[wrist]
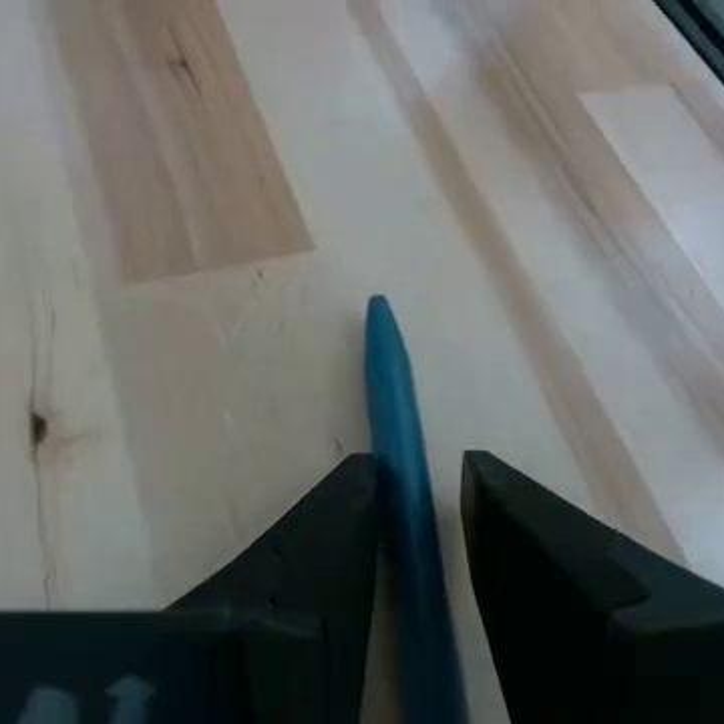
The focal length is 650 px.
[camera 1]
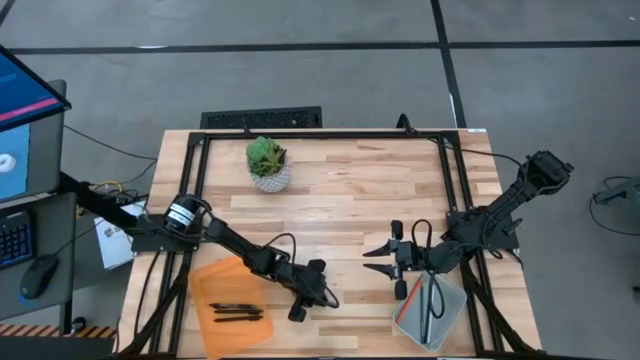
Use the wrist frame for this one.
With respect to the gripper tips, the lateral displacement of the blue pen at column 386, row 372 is 0.4 centimeters to the left.
